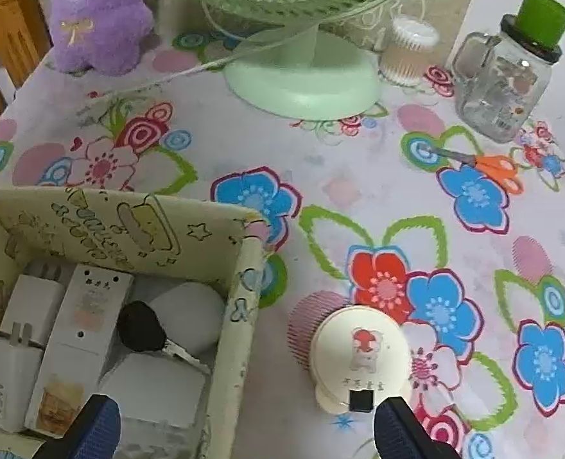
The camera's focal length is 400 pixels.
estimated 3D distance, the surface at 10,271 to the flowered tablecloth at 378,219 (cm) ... 29.9
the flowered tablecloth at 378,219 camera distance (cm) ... 33.3
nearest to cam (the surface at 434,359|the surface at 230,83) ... surface at 434,359
